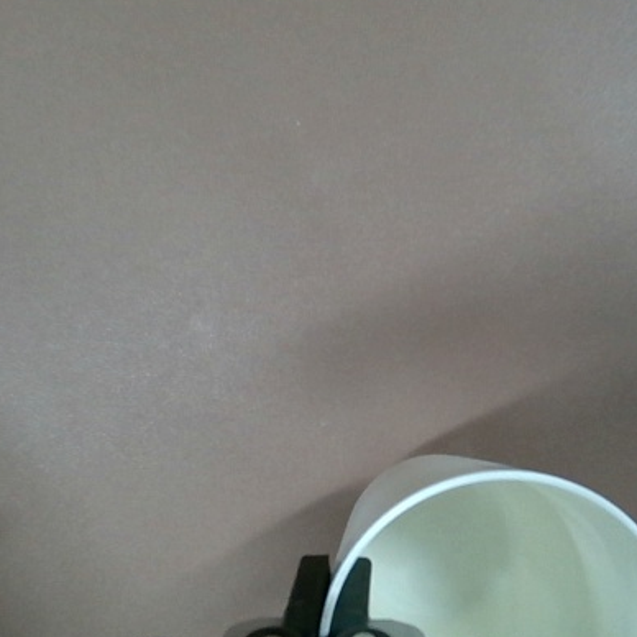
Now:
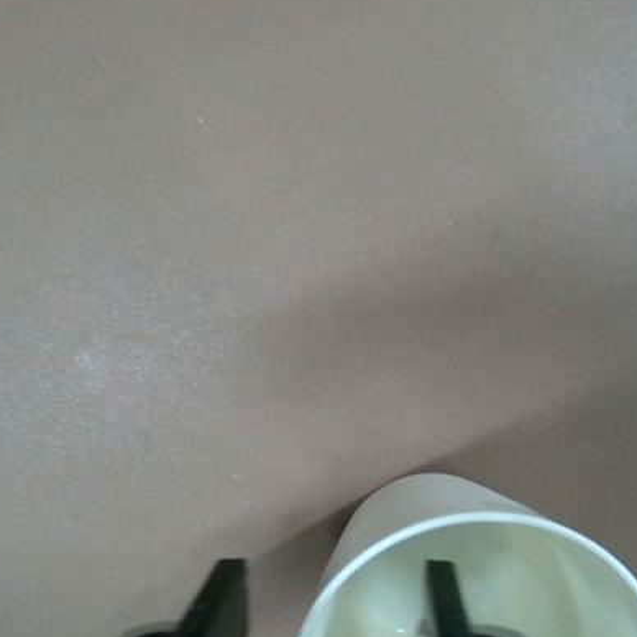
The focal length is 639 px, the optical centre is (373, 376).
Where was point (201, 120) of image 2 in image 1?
[298, 122]
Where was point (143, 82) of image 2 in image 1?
[250, 91]
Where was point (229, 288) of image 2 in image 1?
[320, 264]
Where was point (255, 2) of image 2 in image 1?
[345, 23]
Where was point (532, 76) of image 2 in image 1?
[577, 86]
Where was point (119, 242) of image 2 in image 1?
[228, 224]
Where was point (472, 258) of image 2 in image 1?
[524, 240]
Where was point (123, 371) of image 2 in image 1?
[230, 334]
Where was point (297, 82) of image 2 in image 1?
[380, 91]
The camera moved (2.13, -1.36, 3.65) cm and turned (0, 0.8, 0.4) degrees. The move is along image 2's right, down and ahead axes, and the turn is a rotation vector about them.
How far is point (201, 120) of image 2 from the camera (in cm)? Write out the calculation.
In image 1: (298, 122)
Lens distortion: small
Corrected for the turn = (298, 122) rotated by (0, -0.8, -0.4) degrees = (287, 122)
Disparity in x = 287 - 201 = 86 px
Pixels from centre = 287 - 373 = -86 px
Depth = (focal length * move right - pixels from centre * move ahead) / disparity = (639 * 2.13 - (-86) * 3.65) / 86 = (1361.07 - (-313.9)) / 86 = 1674.97 / 86 = 19.5 cm
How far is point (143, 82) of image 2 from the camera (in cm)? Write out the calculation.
In image 1: (250, 91)
Lens distortion: small
Corrected for the turn = (250, 91) rotated by (0, -0.8, -0.4) degrees = (239, 91)
Disparity in x = 239 - 143 = 96 px
Pixels from centre = 239 - 373 = -134 px
Depth = (focal length * move right - pixels from centre * move ahead) / disparity = (639 * 2.13 - (-134) * 3.65) / 96 = (1361.07 - (-489.1)) / 96 = 1850.17 / 96 = 19.3 cm
